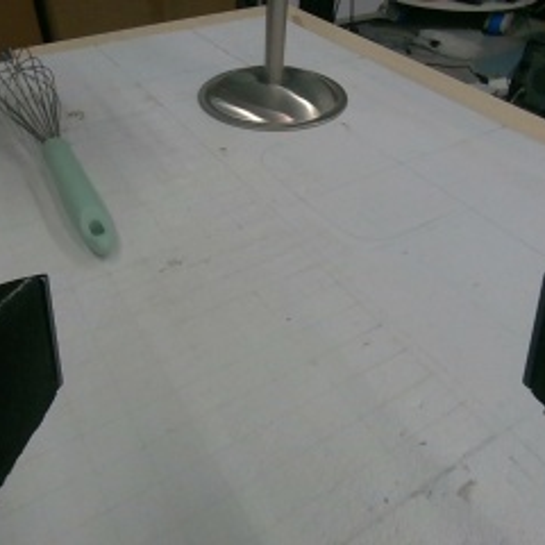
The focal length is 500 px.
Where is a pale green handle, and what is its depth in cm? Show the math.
Pixel: (89, 216)
Endpoints: (62, 205), (94, 187)
Apparent span = √((94 − 62)² + (205 − 187)²) = 37 px
Actual span ≈ 2.5 cm
Distance from the camera = focal length × actual span ÷ apparent span = 500 × 2.5 ÷ 37 = 33.8 cm
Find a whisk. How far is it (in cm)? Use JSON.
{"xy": [19, 78], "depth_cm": 53.6}
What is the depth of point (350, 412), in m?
0.236
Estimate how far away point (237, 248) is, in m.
0.326
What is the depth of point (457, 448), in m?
0.223
